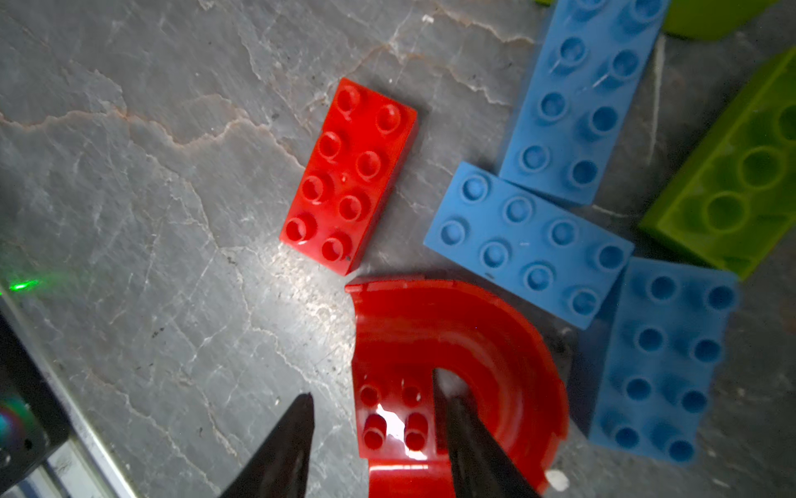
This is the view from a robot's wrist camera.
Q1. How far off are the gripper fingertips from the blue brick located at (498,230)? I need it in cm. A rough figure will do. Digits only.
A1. 7

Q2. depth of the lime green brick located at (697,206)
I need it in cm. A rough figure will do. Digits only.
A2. 9

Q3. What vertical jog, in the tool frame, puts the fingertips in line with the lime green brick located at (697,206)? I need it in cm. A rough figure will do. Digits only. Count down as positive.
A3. -6

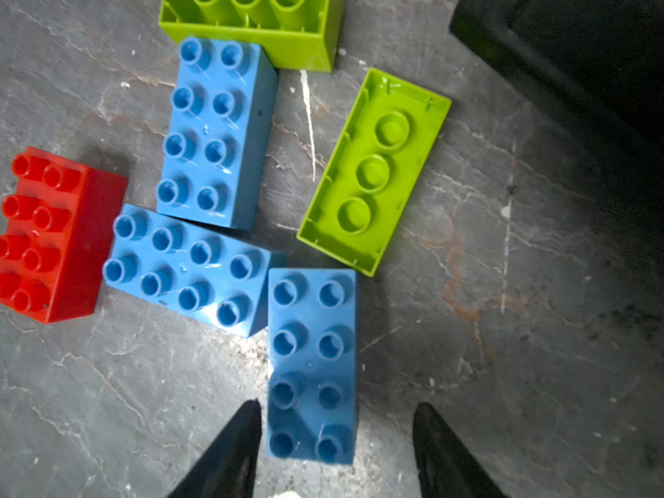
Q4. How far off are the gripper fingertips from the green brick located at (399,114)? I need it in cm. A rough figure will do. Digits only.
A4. 10

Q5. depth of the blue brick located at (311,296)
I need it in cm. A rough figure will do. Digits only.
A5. 10

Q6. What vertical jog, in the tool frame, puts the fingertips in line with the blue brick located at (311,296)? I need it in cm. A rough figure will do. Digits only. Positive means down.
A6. -3

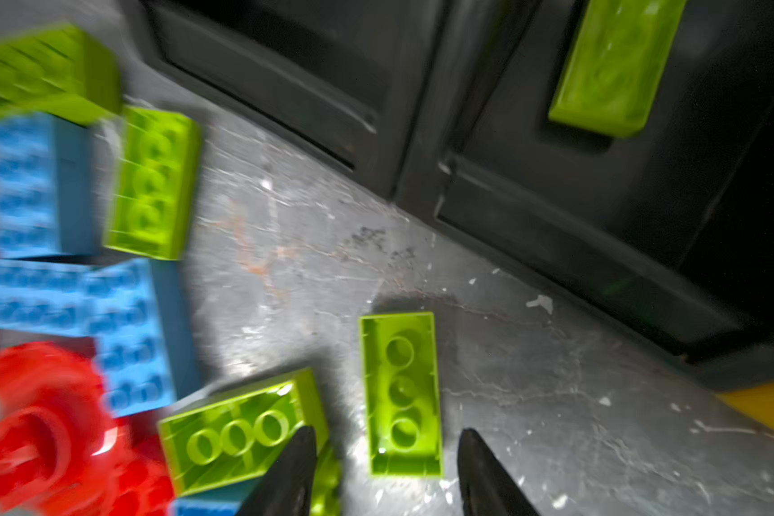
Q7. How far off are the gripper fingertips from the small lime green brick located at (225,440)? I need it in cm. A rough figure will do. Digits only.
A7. 8

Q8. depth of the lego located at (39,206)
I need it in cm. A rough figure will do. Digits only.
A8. 14

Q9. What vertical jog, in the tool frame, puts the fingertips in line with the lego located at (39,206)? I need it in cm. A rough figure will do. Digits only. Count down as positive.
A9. -5

